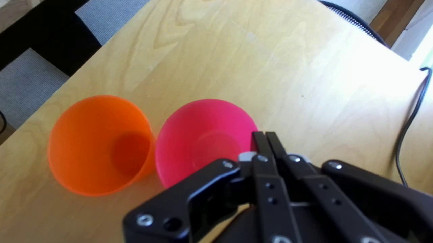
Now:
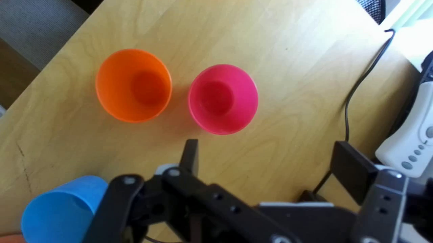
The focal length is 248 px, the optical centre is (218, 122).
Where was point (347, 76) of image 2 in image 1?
[386, 124]
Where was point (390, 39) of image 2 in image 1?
[427, 77]
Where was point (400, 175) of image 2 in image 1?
on the gripper
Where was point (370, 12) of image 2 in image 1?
hidden
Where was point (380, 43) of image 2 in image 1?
[417, 82]
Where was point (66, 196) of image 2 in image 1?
out of view
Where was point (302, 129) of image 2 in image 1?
hidden
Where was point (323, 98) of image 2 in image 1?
[362, 153]
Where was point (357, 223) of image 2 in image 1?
on the gripper
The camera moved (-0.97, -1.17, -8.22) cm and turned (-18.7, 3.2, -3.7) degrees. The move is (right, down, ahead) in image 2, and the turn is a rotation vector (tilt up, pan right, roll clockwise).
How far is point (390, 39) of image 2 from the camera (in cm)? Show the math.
Match in image 1: (427, 77)
Lens distortion: small
Corrected for the turn = (427, 77) rotated by (18.7, -3.2, 3.7) degrees = (431, 4)
Disparity in x = 431 − 390 = 41 px
Pixels from centre = 431 − 218 = 213 px
Depth = (focal length × move right − pixels from centre × move ahead) / disparity = (248 × (-0.97) − 213 × (-8.22)) / 41 = (-240.56 − (-1750.86)) / 41 = 1510.3 / 41 = 36.8 cm
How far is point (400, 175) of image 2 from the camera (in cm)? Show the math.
Match in image 1: it moves with the camera, so can't triangulate
Estimated depth ≈ 11.4 cm
